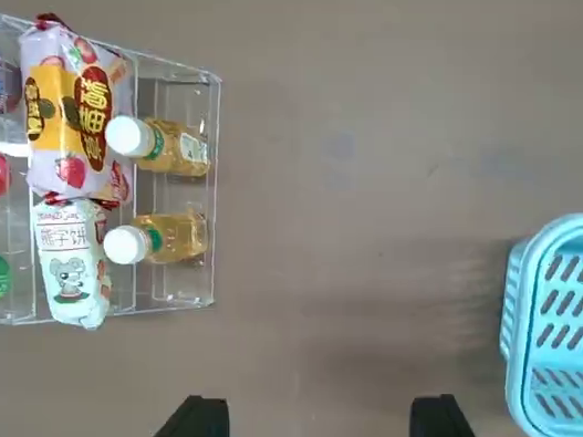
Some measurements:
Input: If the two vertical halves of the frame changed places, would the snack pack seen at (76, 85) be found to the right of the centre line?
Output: yes
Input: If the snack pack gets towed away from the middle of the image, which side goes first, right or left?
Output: left
